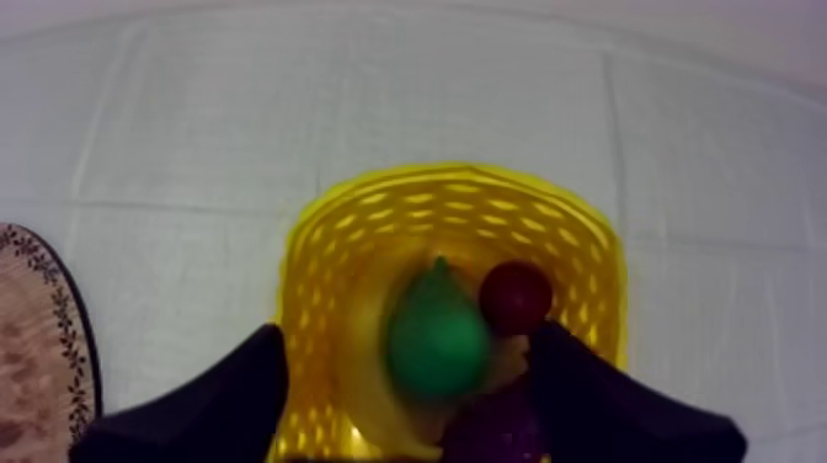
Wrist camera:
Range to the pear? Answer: approx. 10.6 inches
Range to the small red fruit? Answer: approx. 11.3 inches
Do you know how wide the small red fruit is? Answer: approx. 1.8 inches
